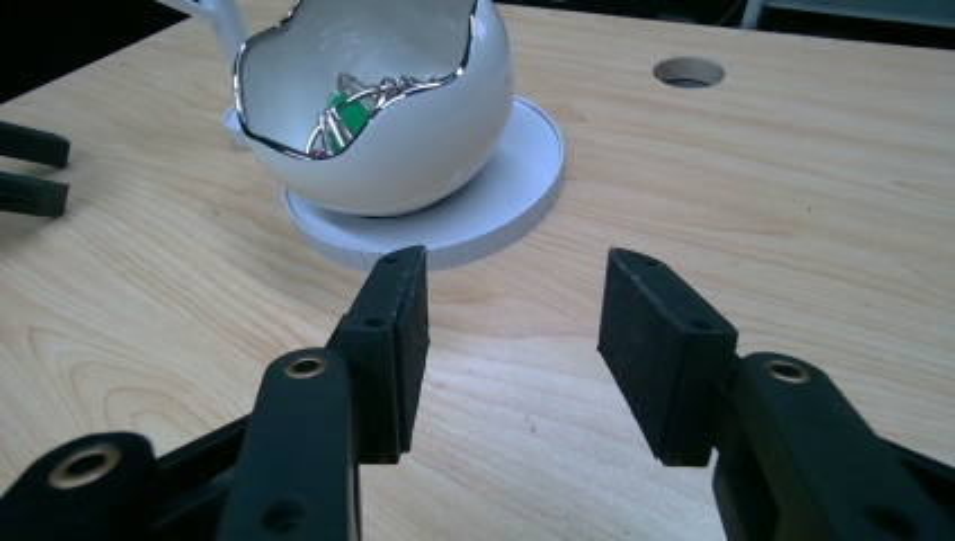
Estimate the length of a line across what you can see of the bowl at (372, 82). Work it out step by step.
True size ≈ 13.0 cm
Edge pixels: (237, 108), (510, 108)
Apparent size = 510 - 237 = 273 px
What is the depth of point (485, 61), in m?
0.204
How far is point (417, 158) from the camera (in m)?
0.204
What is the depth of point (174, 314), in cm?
24.7
